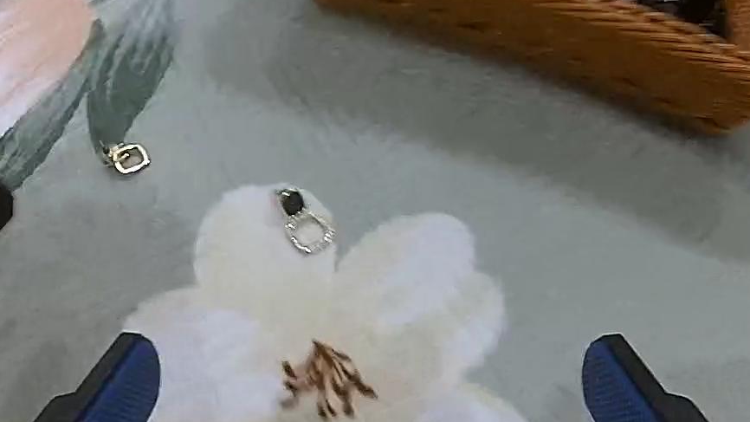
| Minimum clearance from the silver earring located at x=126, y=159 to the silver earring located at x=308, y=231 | 62 millimeters |
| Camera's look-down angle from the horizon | 56 deg |
